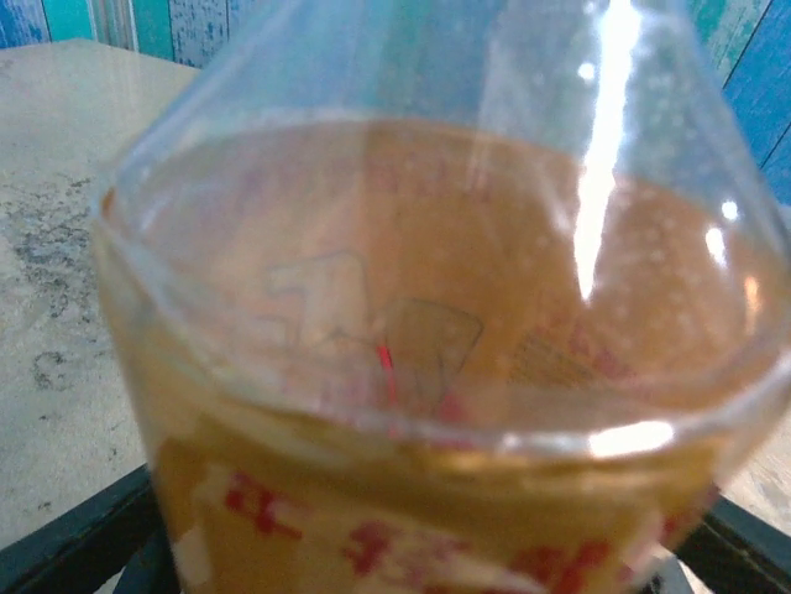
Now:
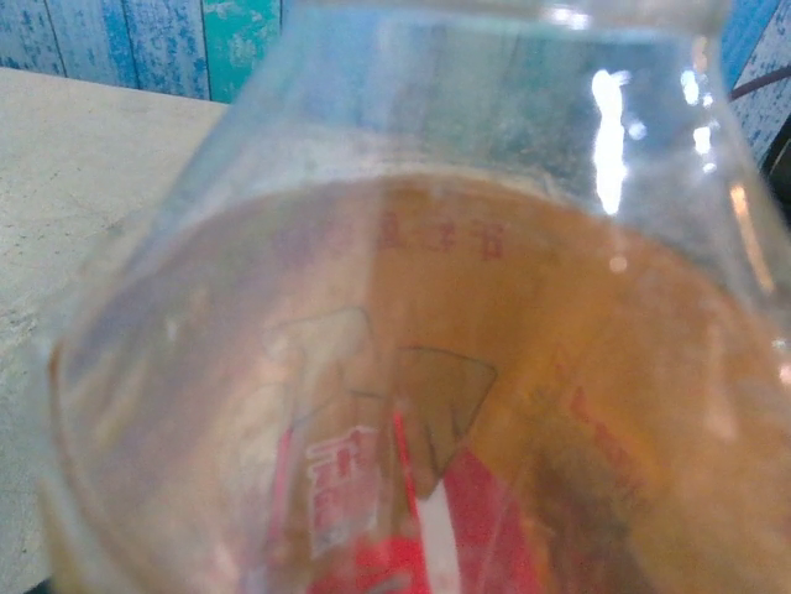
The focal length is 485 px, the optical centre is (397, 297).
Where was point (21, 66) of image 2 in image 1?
[197, 67]
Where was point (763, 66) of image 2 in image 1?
out of view
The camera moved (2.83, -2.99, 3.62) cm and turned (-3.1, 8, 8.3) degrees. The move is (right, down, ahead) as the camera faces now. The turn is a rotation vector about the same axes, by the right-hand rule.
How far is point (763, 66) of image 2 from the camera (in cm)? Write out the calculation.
Match in image 1: out of view, so can't triangulate
Depth by eye ≈ 50.6 cm
